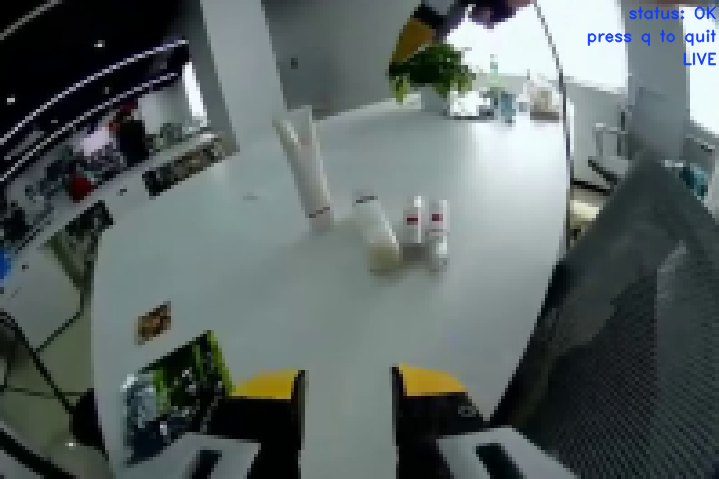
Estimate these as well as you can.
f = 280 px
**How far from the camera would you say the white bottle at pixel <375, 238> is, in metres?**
0.328

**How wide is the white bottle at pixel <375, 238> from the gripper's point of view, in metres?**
0.039

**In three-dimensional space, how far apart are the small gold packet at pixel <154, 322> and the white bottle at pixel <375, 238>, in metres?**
0.332

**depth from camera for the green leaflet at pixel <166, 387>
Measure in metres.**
0.229

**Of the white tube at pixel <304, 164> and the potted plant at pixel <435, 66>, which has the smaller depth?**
white tube

